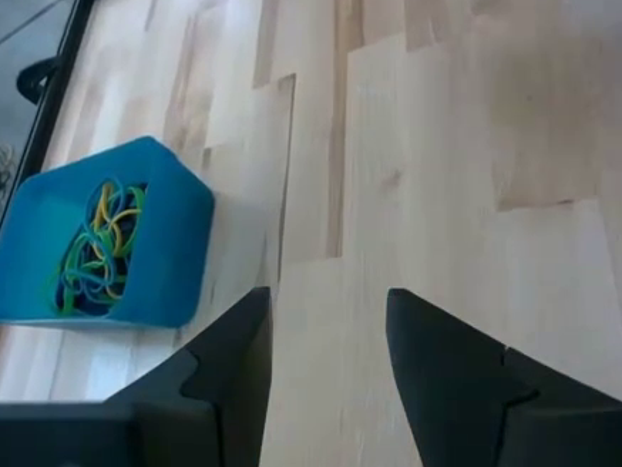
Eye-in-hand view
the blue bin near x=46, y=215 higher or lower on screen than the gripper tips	higher
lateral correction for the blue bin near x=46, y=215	left
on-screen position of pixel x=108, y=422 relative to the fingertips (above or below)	below
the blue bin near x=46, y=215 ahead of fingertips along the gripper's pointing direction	11.6 inches
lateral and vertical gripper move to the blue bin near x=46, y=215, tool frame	left: 9.0 inches, down: 3.0 inches
